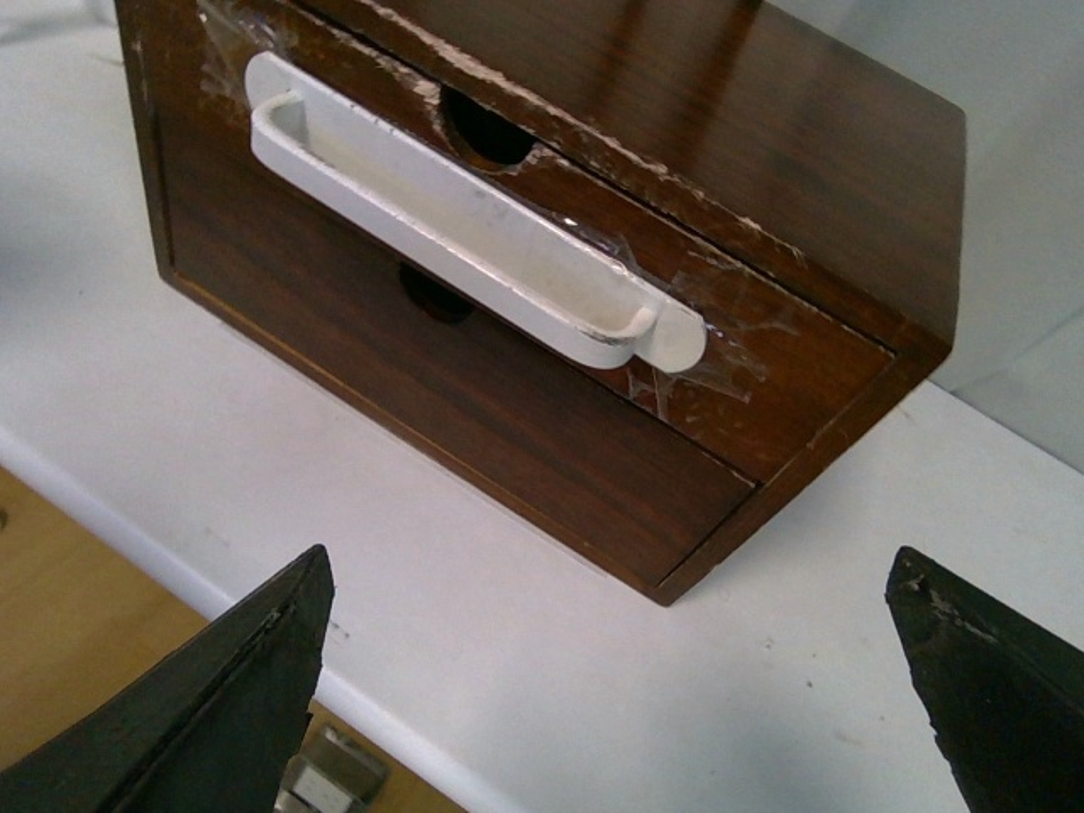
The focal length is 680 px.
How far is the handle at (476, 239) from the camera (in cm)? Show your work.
True span ≈ 19.1 cm
Edge pixels: (252, 104), (688, 367)
Apparent span = sqrt((688 - 252)^2 + (367 - 104)^2) = 509 px
Distance from the camera = focal length * true span / apparent span = 680 * 19.1 / 509 = 25.5 cm
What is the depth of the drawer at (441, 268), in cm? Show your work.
True span ≈ 34.7 cm
Edge pixels: (131, 86), (804, 482)
Apparent span = sqrt((804 - 131)^2 + (482 - 86)^2) = 781 px
Distance from the camera = focal length * true span / apparent span = 680 * 34.7 / 781 = 30.2 cm
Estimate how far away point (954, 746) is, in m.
0.086
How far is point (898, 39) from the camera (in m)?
0.429
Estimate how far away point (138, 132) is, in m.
0.332
